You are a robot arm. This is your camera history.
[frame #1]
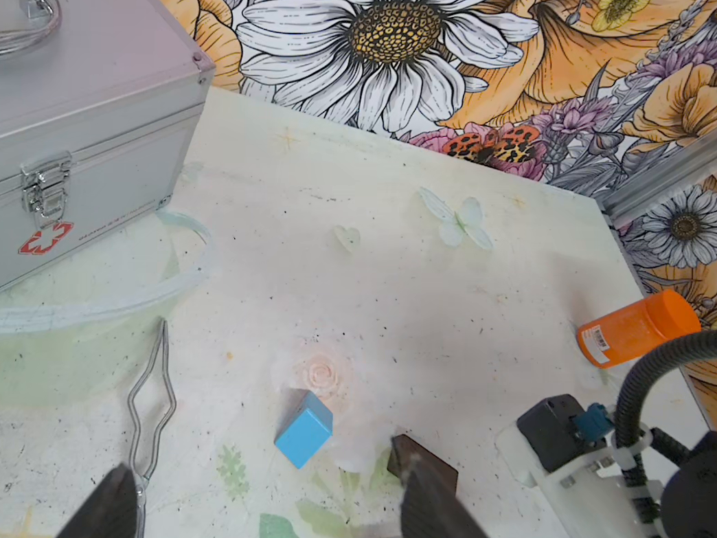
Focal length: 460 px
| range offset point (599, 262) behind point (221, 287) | 37 cm |
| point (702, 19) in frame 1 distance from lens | 61 cm |
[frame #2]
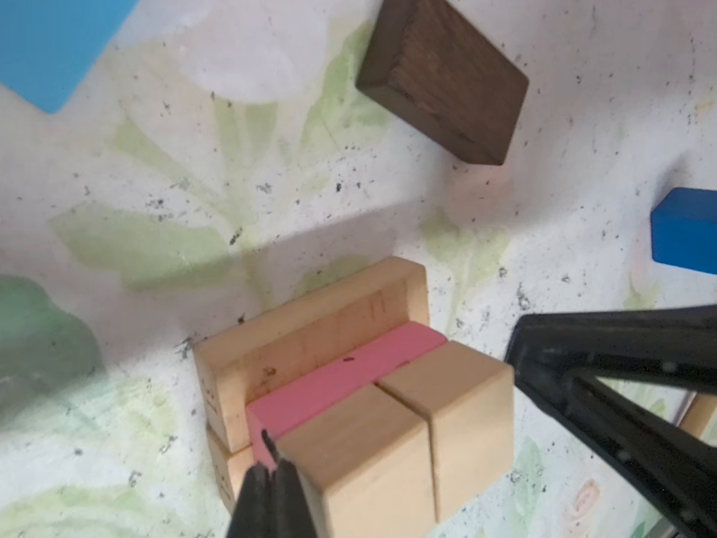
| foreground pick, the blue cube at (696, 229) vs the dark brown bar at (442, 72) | the dark brown bar |
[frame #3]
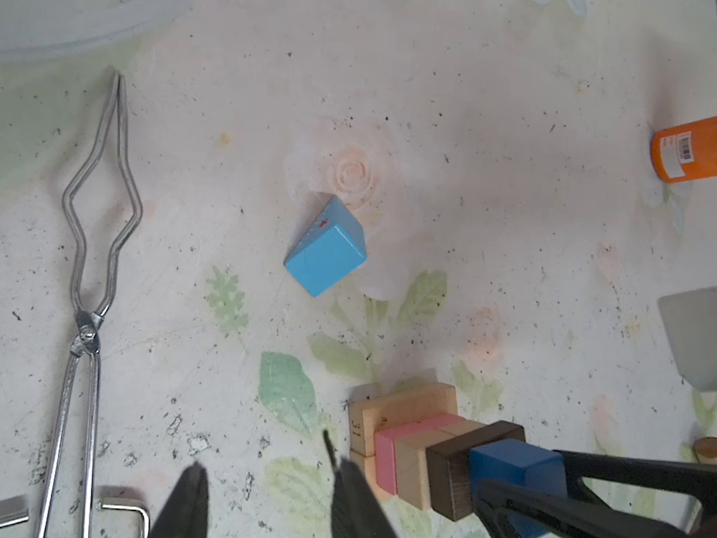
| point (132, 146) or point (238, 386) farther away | point (238, 386) |
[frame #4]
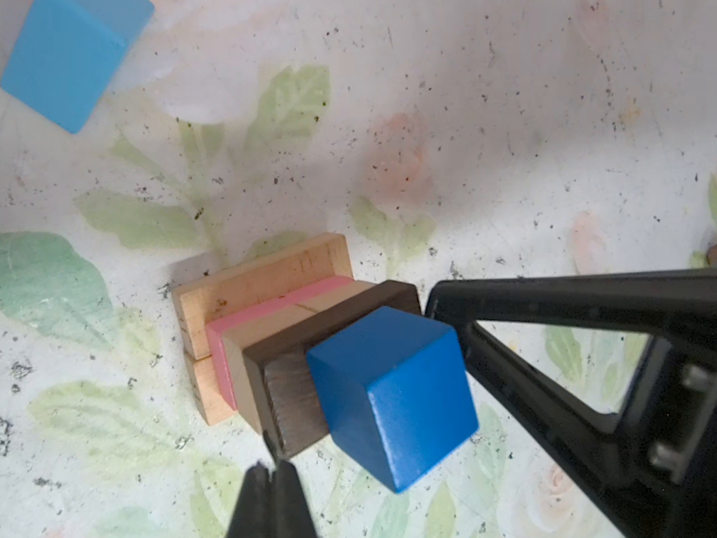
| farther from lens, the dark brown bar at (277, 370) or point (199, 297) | point (199, 297) |
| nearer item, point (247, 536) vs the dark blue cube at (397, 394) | point (247, 536) |
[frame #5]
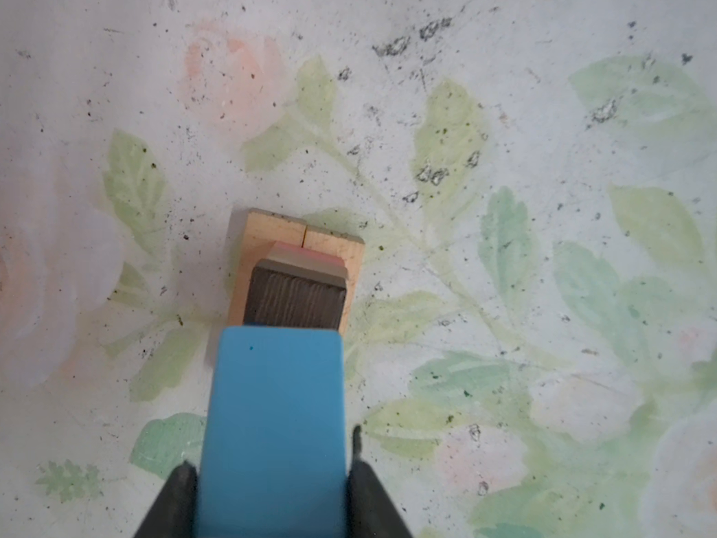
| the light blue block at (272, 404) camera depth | 9 cm |
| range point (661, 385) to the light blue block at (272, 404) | 20 cm |
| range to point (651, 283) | 22 cm |
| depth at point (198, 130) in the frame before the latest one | 17 cm |
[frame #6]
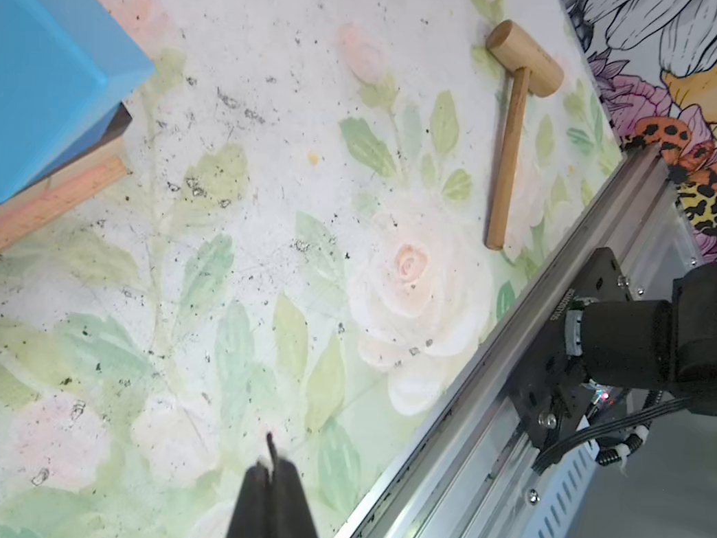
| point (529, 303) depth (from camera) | 41 cm |
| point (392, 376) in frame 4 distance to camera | 12 cm |
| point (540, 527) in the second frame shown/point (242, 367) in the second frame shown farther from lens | point (540, 527) in the second frame shown |
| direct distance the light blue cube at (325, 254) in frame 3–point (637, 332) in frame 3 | 36 cm |
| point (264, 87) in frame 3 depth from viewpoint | 26 cm |
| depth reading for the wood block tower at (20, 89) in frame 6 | 8 cm |
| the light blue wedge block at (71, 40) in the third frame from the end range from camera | 12 cm |
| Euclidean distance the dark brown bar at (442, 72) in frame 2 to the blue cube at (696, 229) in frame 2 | 20 cm |
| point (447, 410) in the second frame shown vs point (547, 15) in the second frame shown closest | point (447, 410) in the second frame shown |
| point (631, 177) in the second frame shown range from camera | 26 cm |
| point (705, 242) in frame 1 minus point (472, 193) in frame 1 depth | 13 cm |
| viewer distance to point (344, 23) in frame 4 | 21 cm |
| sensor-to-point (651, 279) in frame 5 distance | 22 cm |
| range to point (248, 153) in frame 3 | 25 cm |
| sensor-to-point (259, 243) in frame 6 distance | 24 cm |
